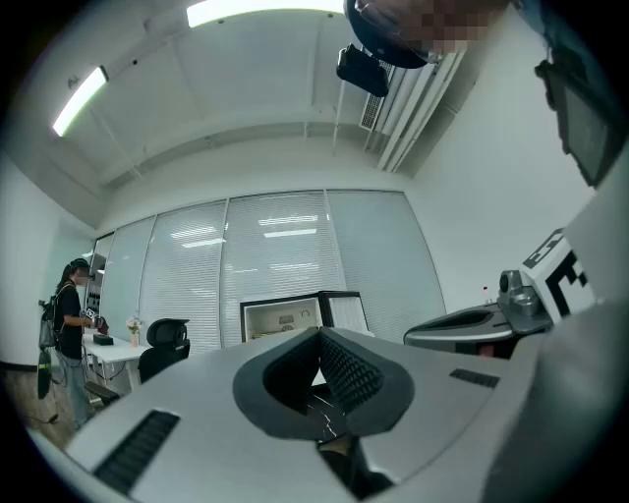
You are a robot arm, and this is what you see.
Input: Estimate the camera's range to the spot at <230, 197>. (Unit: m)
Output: 1.415 metres
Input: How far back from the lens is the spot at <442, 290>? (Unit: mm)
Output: 1282 millimetres
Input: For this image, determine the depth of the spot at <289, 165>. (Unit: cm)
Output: 164.0 centimetres
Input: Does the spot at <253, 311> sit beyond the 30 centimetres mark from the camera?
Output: Yes
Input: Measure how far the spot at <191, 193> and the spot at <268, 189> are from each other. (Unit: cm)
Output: 100.8 centimetres
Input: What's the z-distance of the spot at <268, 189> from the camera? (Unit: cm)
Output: 149.2 centimetres
